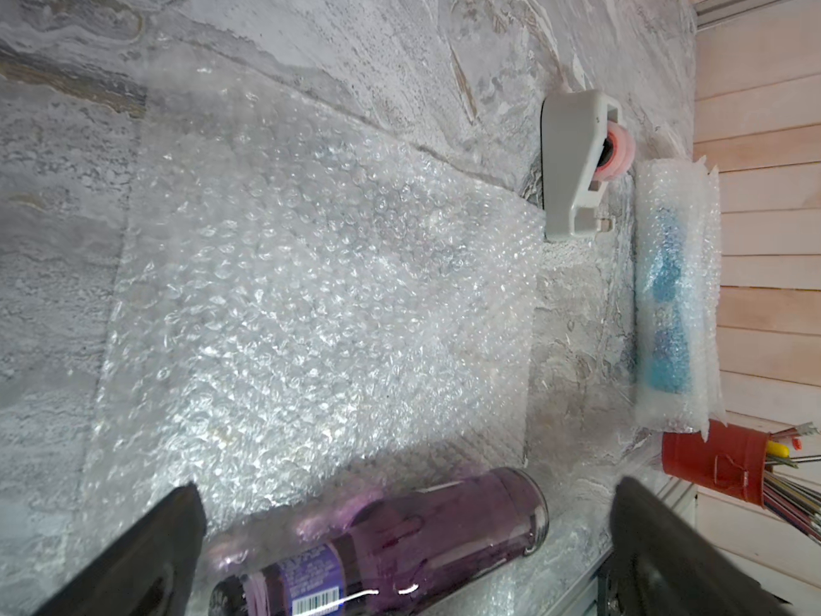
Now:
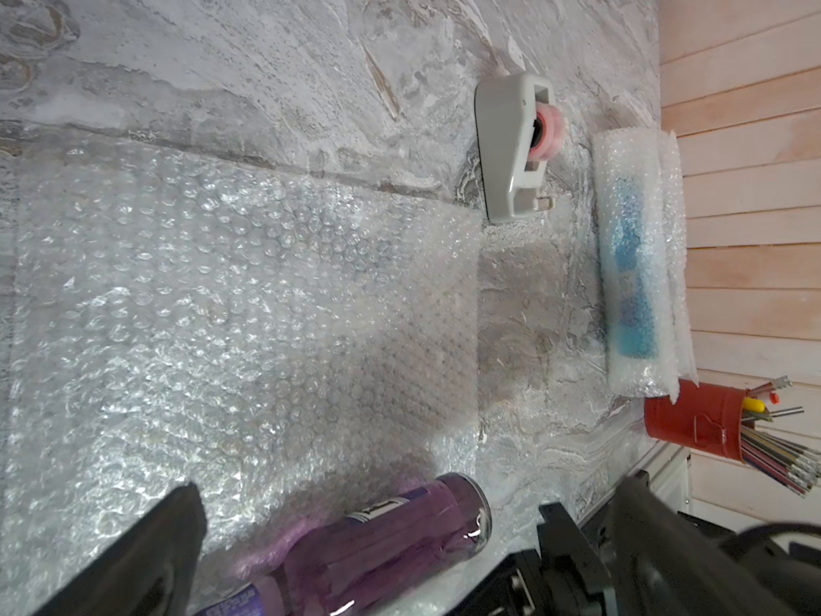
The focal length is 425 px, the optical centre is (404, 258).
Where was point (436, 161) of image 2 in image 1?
[504, 170]
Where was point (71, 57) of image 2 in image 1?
[182, 14]
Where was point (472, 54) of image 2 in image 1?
[542, 66]
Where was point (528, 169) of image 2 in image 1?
[591, 188]
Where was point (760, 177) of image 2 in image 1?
[786, 221]
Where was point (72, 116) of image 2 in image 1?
[179, 77]
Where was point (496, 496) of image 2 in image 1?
hidden
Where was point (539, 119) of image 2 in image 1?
[610, 139]
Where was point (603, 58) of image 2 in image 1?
[649, 87]
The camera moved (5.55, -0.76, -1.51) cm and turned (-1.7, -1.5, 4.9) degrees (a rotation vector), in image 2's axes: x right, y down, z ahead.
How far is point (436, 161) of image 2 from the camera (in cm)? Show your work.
In image 1: (504, 170)
Lens distortion: small
Corrected for the turn = (504, 170) rotated by (1.7, 1.5, -4.9) degrees = (508, 147)
Parallax in x = 508 - 436 = 72 px
Pixels from centre = 508 - 404 = 104 px
Depth = (focal length * move right - pixels from centre * move ahead) / parallax = (425 * 5.55 - 104 * (-1.51)) / 72 = (2358.75 - (-157.04)) / 72 = 2515.79 / 72 = 34.9 cm
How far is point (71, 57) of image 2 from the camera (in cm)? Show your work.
In image 1: (182, 14)
Lens distortion: small, but non-square pixels can throw off triangulation
Depth by eye: about 19.4 cm
